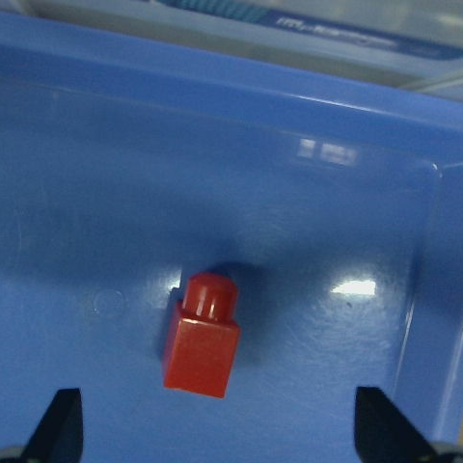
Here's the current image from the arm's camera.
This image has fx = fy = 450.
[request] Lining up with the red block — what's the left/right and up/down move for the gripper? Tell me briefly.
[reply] Approximately 0.4 centimetres left and 0.4 centimetres up.
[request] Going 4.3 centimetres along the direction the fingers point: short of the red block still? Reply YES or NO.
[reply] YES.
